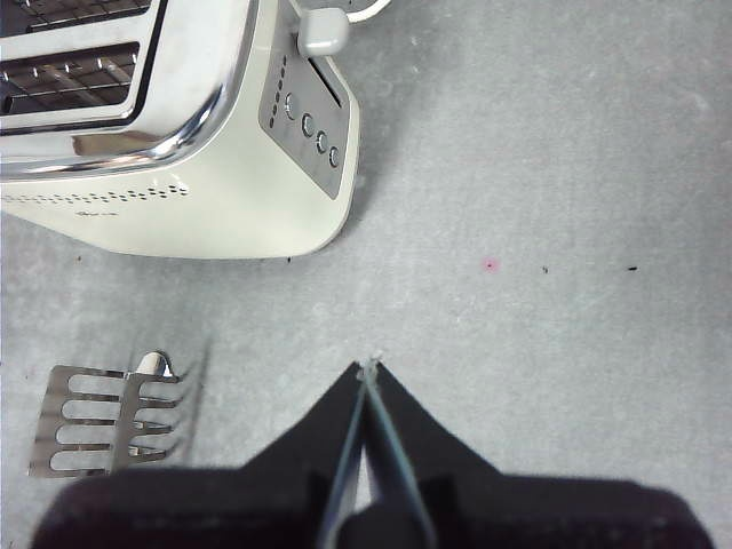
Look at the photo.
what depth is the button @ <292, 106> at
29.2 centimeters
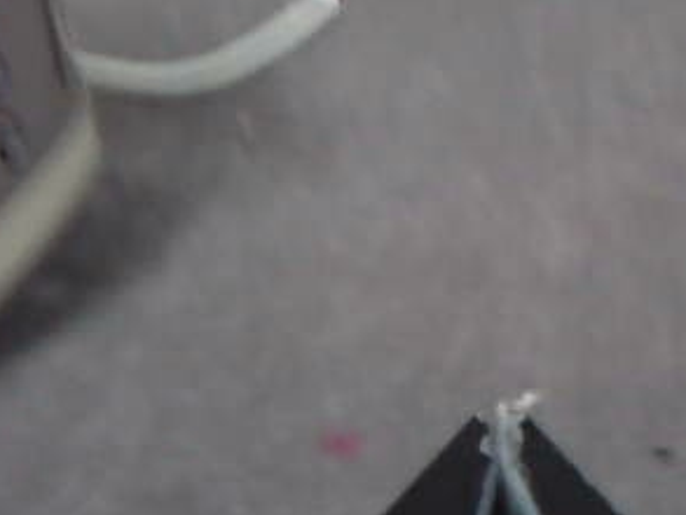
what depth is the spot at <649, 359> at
31.6 centimeters
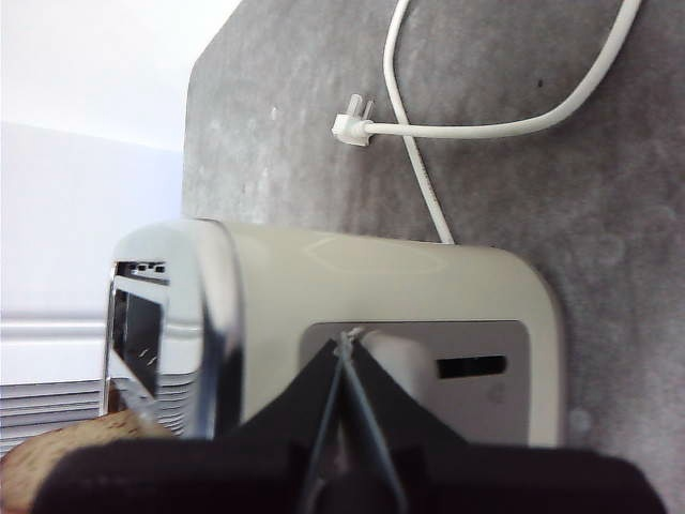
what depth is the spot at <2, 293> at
131.0 centimeters
